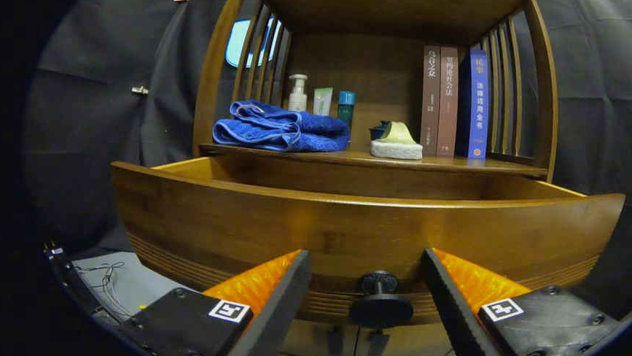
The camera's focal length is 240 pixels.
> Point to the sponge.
x=396, y=144
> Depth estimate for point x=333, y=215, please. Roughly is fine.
139 mm
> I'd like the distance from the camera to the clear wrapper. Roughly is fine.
not in frame
